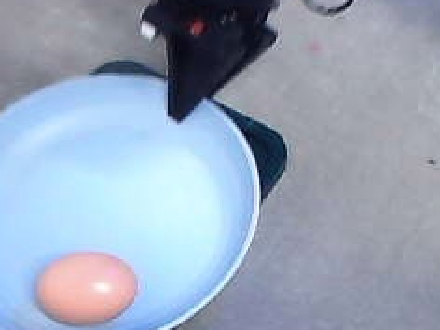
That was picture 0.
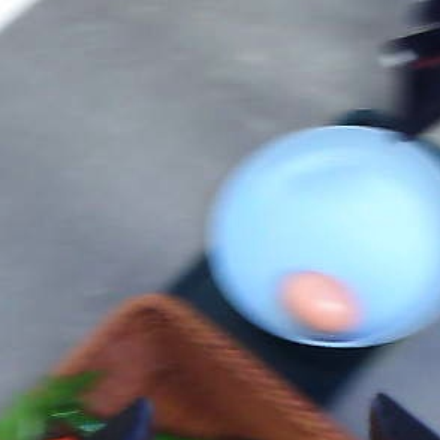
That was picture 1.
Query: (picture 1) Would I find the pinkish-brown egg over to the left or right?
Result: right
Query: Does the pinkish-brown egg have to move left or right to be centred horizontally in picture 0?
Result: right
